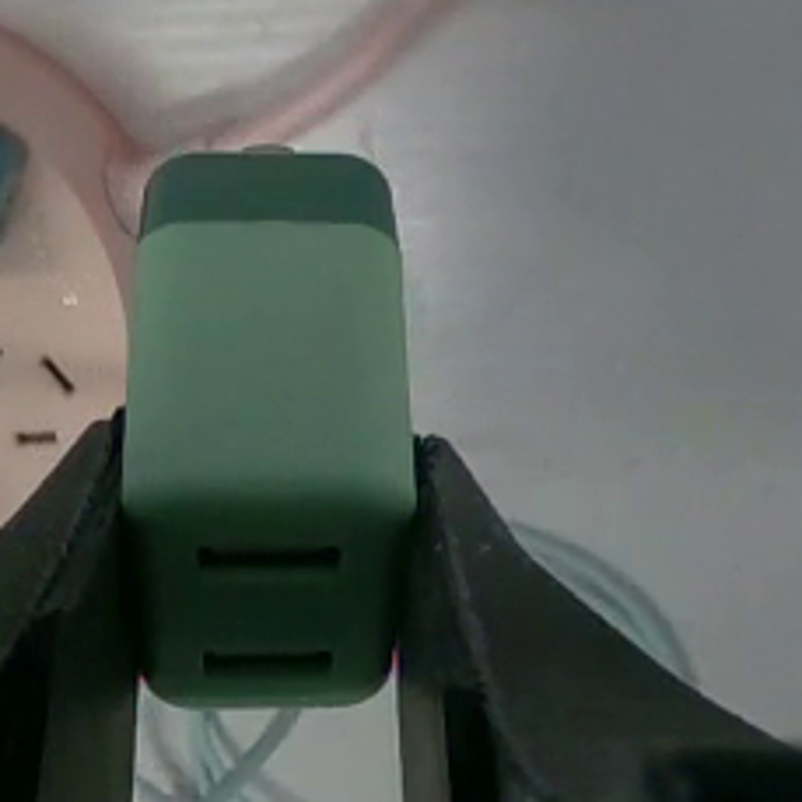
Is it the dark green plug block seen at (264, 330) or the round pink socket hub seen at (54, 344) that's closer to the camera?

the dark green plug block

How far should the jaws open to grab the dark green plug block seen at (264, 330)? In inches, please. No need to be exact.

1 inch

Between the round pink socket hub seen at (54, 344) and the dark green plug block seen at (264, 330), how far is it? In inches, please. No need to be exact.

5 inches

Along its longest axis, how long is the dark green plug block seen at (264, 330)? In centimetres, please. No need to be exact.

6 centimetres

